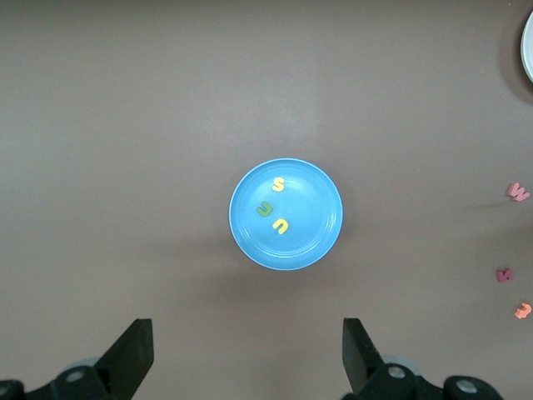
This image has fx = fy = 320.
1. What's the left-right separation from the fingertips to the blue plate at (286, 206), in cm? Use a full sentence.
In the left-right direction, the blue plate at (286, 206) is displaced from the claw by 4.0 cm to the right.
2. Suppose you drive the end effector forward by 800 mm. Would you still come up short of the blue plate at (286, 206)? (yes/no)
no
